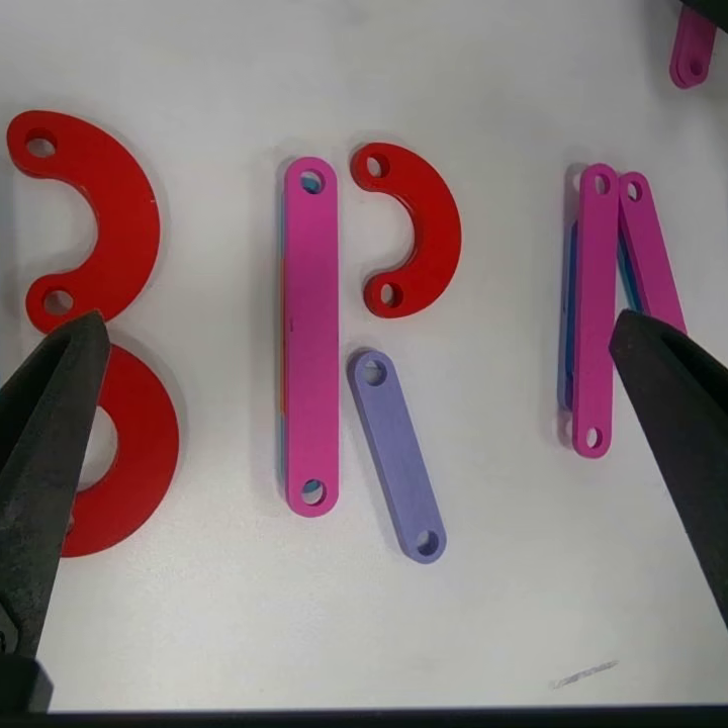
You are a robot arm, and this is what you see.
### What is the longest dimension of the long pink holed strip near <313, 370>?
~13.0 cm

### Quick one: is the long pink holed strip near <313, 370> under 1 cm wide? Reply YES or NO.
NO

### distance camera the long pink holed strip near <313, 370>
~23.8 cm

